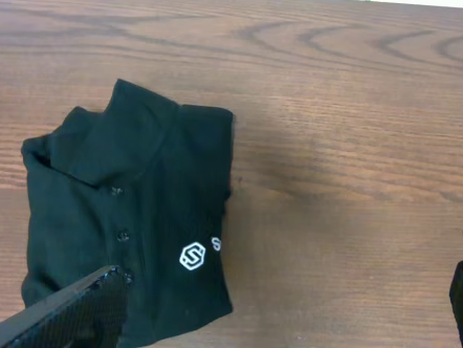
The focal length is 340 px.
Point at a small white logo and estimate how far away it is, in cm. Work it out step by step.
Location: (193, 256)
Edge pixels: (184, 264), (202, 246)
Span in the image = sqrt((202 - 184)^2 + (264 - 246)^2) = 25 px
True span: about 2.2 cm
Distance from the camera = focal length * true span / span in the image = 340 * 2.2 / 25 = 29.9 cm
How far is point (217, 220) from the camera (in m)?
0.32
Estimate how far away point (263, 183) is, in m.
0.38
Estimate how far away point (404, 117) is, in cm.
43.6
